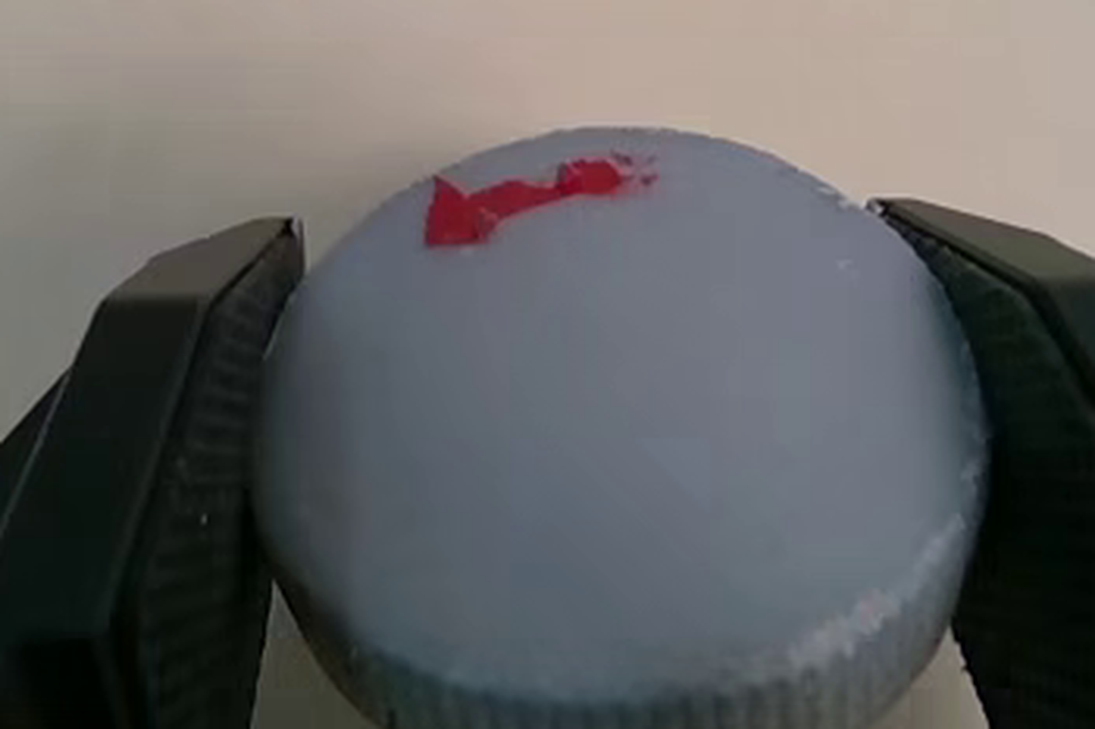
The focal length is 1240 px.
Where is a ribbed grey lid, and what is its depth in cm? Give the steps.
Position in the image: (617, 486)
Edges: (261, 437), (979, 492)
Span in the image = sqrt((979 - 261)^2 + (492 - 437)^2) = 720 px
Real span ≈ 4.4 cm
Depth = focal length * real span / span in the image = 1240 * 4.4 / 720 = 7.6 cm
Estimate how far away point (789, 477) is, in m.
0.07
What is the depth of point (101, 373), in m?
0.07
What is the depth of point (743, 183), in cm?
8.7
